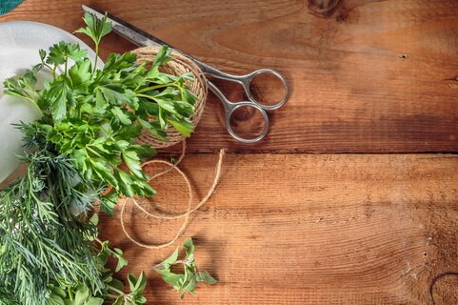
> Find the depth of the dill sprig.
A. 360 millimeters
B. 747 millimeters
B
> Find the depth of the ball of twine.
A. 504 millimeters
B. 819 millimeters
B
> Find the depth of the metal scissors.
A. 1837 millimeters
B. 419 millimeters
C. 200 millimeters
D. 877 millimeters
D
> Find the depth of the spot at pixel 249,12.
A. 260 millimeters
B. 484 millimeters
C. 900 millimeters
D. 140 millimeters
C
